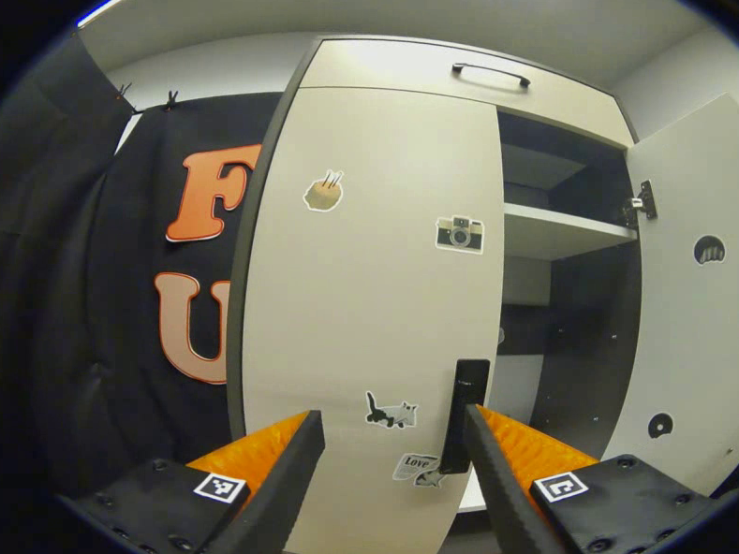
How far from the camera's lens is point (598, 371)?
359 millimetres

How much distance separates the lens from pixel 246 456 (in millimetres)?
93

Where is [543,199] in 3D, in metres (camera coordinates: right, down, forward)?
(0.383, -0.196, 0.561)

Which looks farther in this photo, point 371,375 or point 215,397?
point 215,397

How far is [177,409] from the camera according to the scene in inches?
25.80

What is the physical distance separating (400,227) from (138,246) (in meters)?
0.763

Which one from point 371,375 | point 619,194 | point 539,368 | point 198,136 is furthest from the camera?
point 198,136

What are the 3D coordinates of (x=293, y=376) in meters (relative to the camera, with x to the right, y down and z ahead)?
(-0.073, 0.107, 0.264)

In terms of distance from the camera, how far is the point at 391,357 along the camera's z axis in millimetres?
266

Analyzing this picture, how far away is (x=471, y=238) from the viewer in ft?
0.909

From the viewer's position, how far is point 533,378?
21.57 inches

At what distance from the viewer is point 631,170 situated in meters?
0.296

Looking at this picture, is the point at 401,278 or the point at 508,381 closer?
the point at 401,278

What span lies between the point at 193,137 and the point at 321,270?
806mm

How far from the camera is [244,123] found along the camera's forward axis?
2.362ft

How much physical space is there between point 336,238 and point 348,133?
0.139m

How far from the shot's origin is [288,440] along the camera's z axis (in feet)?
0.370

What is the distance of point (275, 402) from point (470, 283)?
232mm

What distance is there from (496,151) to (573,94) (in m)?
0.239

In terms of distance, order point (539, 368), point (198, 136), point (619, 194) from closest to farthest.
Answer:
1. point (619, 194)
2. point (539, 368)
3. point (198, 136)

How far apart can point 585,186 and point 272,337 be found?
1.877 feet

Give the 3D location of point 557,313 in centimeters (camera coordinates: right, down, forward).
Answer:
(37.5, 8.6, 51.0)
